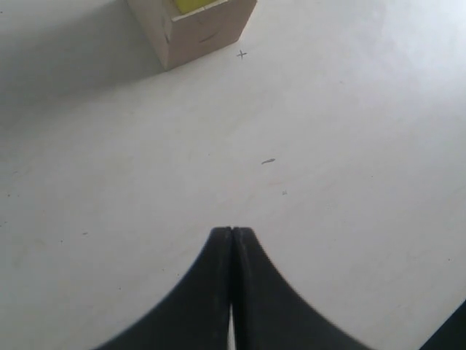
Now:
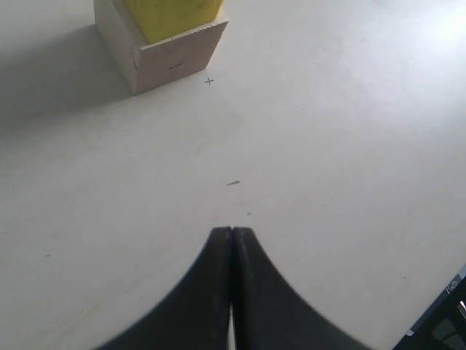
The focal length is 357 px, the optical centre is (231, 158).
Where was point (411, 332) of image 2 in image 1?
[452, 318]
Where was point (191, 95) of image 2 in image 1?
[223, 69]
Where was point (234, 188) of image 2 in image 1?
[269, 166]
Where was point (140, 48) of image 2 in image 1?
[172, 19]
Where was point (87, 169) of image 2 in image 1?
[121, 147]
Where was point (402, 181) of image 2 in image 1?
[448, 158]
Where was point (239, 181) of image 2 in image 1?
[274, 159]
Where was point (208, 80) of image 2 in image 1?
[241, 53]
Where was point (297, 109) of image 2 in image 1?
[335, 83]
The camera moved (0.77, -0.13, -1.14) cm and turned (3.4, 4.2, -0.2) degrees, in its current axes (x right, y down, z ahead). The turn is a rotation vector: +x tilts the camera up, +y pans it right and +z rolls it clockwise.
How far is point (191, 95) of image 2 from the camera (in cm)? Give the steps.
Match in image 1: (223, 69)
Lens distortion: small
Corrected for the turn = (223, 69) rotated by (-3.4, -4.2, 0.2) degrees = (197, 91)
Shift in x = 197 − 191 = 6 px, too small to triangulate
Depth by eye ≈ 35.3 cm
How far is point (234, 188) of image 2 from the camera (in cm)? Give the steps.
Match in image 1: (269, 166)
Lens distortion: small
Corrected for the turn = (269, 166) rotated by (-3.4, -4.2, 0.2) degrees = (243, 187)
Shift in x = 243 − 234 = 9 px, too small to triangulate
Depth by eye ≈ 34.1 cm
